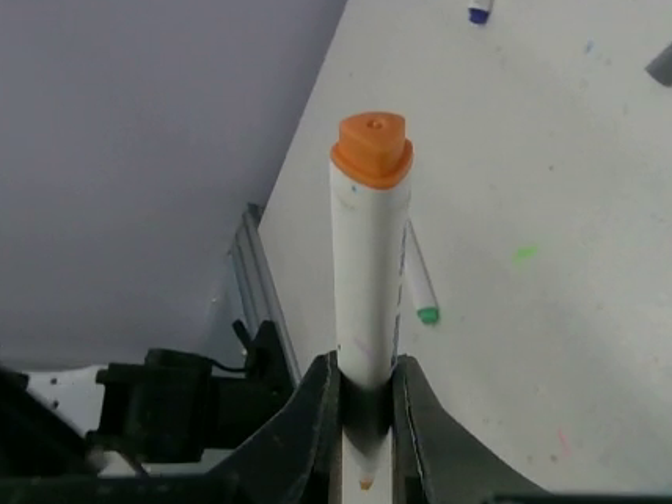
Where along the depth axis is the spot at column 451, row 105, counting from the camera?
about 41.2 centimeters
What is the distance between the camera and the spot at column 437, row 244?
about 39.8 centimeters
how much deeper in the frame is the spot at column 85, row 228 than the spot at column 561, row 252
about 44.6 centimeters
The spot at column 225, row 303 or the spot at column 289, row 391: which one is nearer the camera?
the spot at column 289, row 391
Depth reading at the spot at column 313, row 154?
about 62.5 centimeters
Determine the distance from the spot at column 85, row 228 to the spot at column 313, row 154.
about 30.7 centimeters
